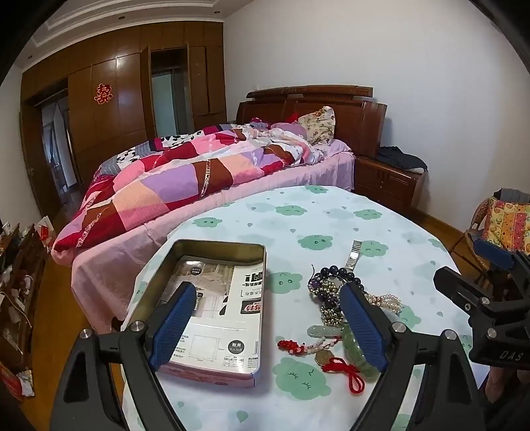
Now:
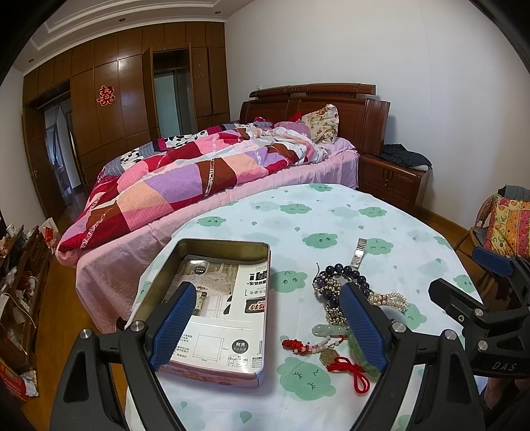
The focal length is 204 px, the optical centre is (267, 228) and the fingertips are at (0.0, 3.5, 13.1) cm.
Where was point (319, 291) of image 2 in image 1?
[314, 293]
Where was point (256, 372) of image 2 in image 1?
[252, 372]
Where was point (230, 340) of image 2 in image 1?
[226, 341]
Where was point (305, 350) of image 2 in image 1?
[301, 350]
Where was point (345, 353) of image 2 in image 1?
[340, 354]
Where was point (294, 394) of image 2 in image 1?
[290, 394]
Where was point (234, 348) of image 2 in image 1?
[230, 349]
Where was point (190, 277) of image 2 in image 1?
[186, 278]
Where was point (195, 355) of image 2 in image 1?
[191, 356]
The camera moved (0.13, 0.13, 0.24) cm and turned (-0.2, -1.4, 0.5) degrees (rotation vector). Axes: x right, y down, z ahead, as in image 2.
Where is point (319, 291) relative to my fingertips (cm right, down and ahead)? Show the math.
In image 1: (314, 293)
Lens distortion: small
Without the rotation = (314, 293) rotated by (0.2, 1.4, -0.5) degrees = (320, 292)
Shift in x = 320 − 319 = 1 px, too small to triangulate
Estimated depth ≈ 25.4 cm
Right of the camera ≈ 7.0 cm
Down from the camera ≈ 8.3 cm
From the fingertips = (right, down, depth) − fingertips = (7.0, 8.3, 25.4) − (0.0, 3.5, 13.1) = (7.0, 4.8, 12.3) cm
Between the fingers? no
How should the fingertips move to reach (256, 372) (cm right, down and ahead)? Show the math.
In image 1: (252, 372)
Lens distortion: too large to triangulate
Estimated depth ≈ 14.3 cm
Right of the camera ≈ -0.9 cm
Down from the camera ≈ 12.3 cm
From the fingertips = (right, down, depth) − fingertips = (-0.9, 12.3, 14.3) − (0.0, 3.5, 13.1) = (-0.9, 8.8, 1.2) cm
Between the fingers? no
